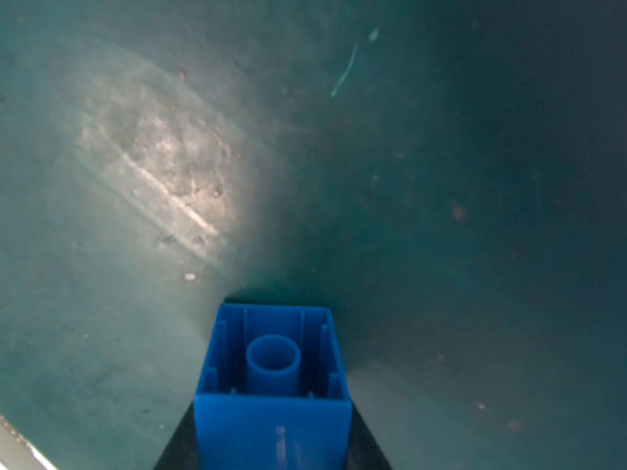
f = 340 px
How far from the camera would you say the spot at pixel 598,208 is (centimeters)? Close to 9.4 centimeters.
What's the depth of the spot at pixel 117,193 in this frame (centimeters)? Its depth is about 8.7 centimeters.
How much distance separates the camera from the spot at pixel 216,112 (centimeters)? It's 8.1 centimeters away.
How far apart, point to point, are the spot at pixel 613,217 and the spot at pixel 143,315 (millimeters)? Estimated: 128 millimeters.
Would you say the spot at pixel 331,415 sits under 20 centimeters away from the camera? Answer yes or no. yes
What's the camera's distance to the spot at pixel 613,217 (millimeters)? It's about 95 millimeters away.
